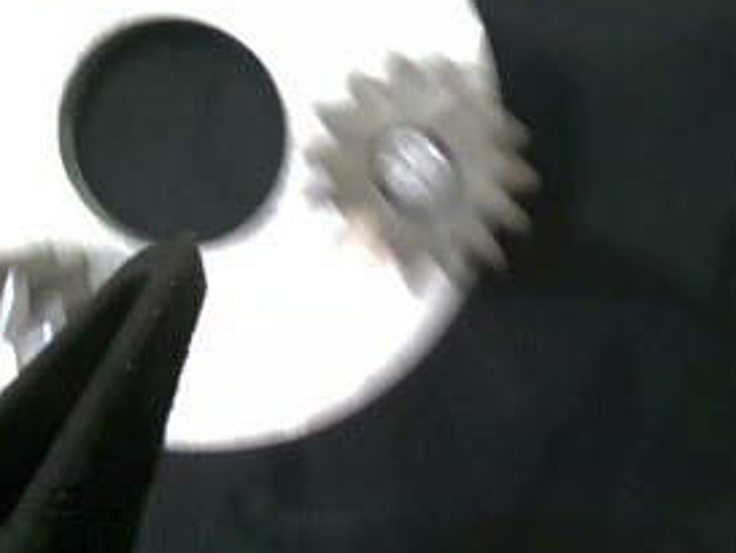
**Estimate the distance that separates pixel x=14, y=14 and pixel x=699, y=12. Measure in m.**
0.144 meters

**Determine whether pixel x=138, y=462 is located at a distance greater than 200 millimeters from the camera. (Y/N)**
N

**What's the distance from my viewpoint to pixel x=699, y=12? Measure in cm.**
18.0 centimeters

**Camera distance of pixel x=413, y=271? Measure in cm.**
16.8 centimeters

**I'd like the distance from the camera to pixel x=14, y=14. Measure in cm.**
19.2 centimeters

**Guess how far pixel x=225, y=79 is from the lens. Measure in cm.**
19.6 centimeters

